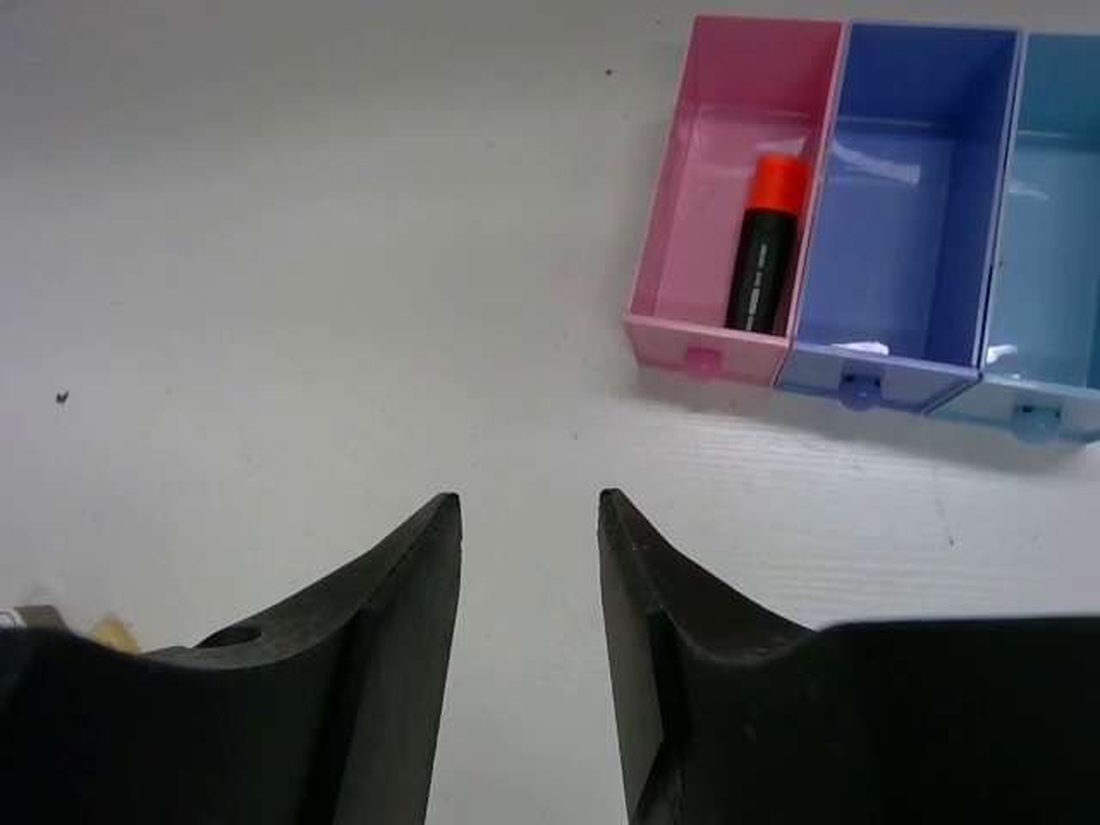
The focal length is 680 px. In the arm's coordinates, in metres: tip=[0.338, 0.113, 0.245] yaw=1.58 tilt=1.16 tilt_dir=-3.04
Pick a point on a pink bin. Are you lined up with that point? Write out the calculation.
Pink bin: at (758, 81)
Where the gripper would land if lowered straight down: (634, 564)
Offset right in the picture: about 0.083 m
Offset up in the picture: about 0.249 m
Picture right, in the arm's axes = (cos(yaw), sin(yaw)) = (cos(1.58), sin(1.58)) = (-0.009, 1.000)
Picture up, in the arm's axes = (-sin(yaw), cos(yaw)) = (-1.000, -0.009)
Move = offset right * picture right + offset up * picture up = 0.083 * (-0.009, 1.000) + 0.249 * (-1.000, -0.009) = (-0.250, 0.081) m
Target = tip + move = (0.338, 0.113) + (-0.250, 0.081) = (0.088, 0.194) m
Length of the move = sqrt((-0.250)^2 + 0.081^2) = 0.263 m
Lined up (within 0.02 m)? 0.263 >= 0.02, so no
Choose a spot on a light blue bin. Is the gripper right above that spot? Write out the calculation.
Light blue bin: at (1037, 391)
Where the gripper would land if lowered straight down: (634, 564)
Offset right in the picture: about 0.171 m
Offset up in the picture: about 0.058 m
Picture right, in the arm's axes = (cos(yaw), sin(yaw)) = (cos(1.58), sin(1.58)) = (-0.009, 1.000)
Picture up, in the arm's axes = (-sin(yaw), cos(yaw)) = (-1.000, -0.009)
Move = offset right * picture right + offset up * picture up = 0.171 * (-0.009, 1.000) + 0.058 * (-1.000, -0.009) = (-0.060, 0.170) m
Target = tip + move = (0.338, 0.113) + (-0.060, 0.170) = (0.278, 0.283) m
Length of the move = sqrt((-0.060)^2 + 0.170^2) = 0.180 m
Lined up (within 0.02 m)? 0.180 >= 0.02, so no
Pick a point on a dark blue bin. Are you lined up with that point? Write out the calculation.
Dark blue bin: at (891, 305)
Where the gripper would land if lowered straight down: (634, 564)
Offset right in the picture: about 0.141 m
Offset up in the picture: about 0.128 m
Picture right, in the arm's axes = (cos(yaw), sin(yaw)) = (cos(1.58), sin(1.58)) = (-0.009, 1.000)
Picture up, in the arm's axes = (-sin(yaw), cos(yaw)) = (-1.000, -0.009)
Move = offset right * picture right + offset up * picture up = 0.141 * (-0.009, 1.000) + 0.128 * (-1.000, -0.009) = (-0.129, 0.140) m
Target = tip + move = (0.338, 0.113) + (-0.129, 0.140) = (0.209, 0.253) m
Length of the move = sqrt((-0.129)^2 + 0.140^2) = 0.190 m
Lined up (within 0.02 m)? 0.190 >= 0.02, so no
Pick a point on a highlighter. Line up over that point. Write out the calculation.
Highlighter: at (781, 179)
Where the gripper would land if lowered straight down: (634, 564)
Offset right in the picture: about 0.090 m
Offset up in the picture: about 0.195 m
Picture right, in the arm's axes = (cos(yaw), sin(yaw)) = (cos(1.58), sin(1.58)) = (-0.009, 1.000)
Picture up, in the arm's axes = (-sin(yaw), cos(yaw)) = (-1.000, -0.009)
Move = offset right * picture right + offset up * picture up = 0.090 * (-0.009, 1.000) + 0.195 * (-1.000, -0.009) = (-0.196, 0.088) m
Target = tip + move = (0.338, 0.113) + (-0.196, 0.088) = (0.142, 0.201) m
Length of the move = sqrt((-0.196)^2 + 0.088^2) = 0.215 m
Lined up before moving (within 0.02 m)? 0.215 >= 0.02, so no
